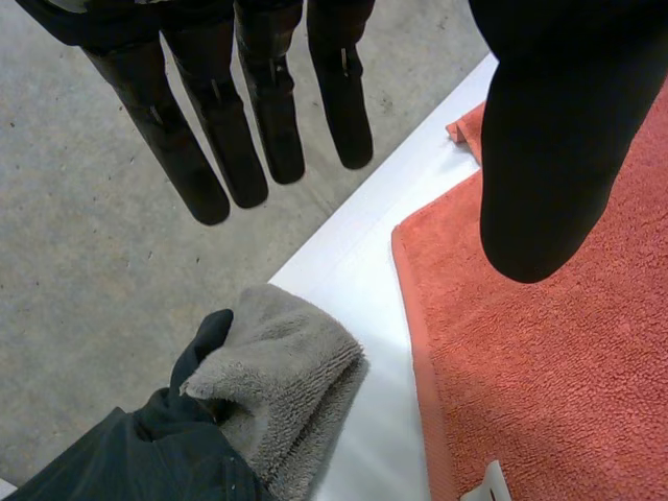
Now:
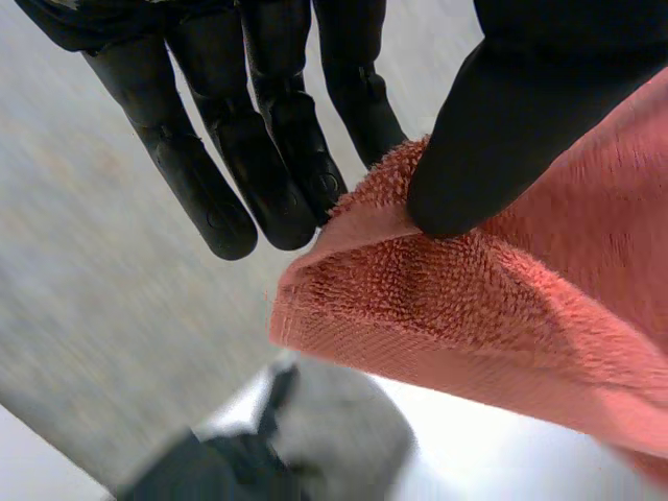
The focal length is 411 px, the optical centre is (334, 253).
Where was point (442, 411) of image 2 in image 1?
[396, 324]
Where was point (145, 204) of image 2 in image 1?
[39, 149]
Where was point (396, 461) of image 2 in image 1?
[339, 383]
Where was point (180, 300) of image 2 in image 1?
[97, 261]
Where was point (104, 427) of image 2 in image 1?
[19, 420]
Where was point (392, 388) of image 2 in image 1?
[340, 314]
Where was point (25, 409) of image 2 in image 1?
out of view
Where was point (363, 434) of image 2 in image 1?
[297, 356]
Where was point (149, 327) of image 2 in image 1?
[63, 296]
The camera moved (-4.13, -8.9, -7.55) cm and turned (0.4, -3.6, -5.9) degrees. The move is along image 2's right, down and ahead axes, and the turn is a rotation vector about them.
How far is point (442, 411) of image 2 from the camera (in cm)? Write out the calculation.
Same point in image 1: (396, 324)
Lens distortion: small
With the camera's turn undone = (396, 324) rotated by (-0.4, 3.6, 5.9) degrees = (415, 335)
Parallax in y = 335 − 411 = -76 px
Pixels from centre = 335 − 253 = 82 px
Depth = (focal length × move down − pixels from centre × move ahead) ÷ parallax = (411 × (-8.9) − 82 × (-7.55)) ÷ (-76) = (-3657.9 − (-619.1)) ÷ (-76) = -3038.8 ÷ (-76) = 40.0 cm
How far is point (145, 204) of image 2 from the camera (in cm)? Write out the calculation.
Same point in image 1: (39, 149)
Lens distortion: small
With the camera's turn undone = (39, 149) rotated by (-0.4, 3.6, 5.9) degrees = (88, 129)
Parallax in y = 129 − 204 = -75 px
Pixels from centre = 129 − 253 = -124 px
Depth = (focal length × move down − pixels from centre × move ahead) ÷ parallax = (411 × (-8.9) − (-124) × (-7.55)) ÷ (-75) = (-3657.9 − 936.2) ÷ (-75) = -4594.1 ÷ (-75) = 61.3 cm
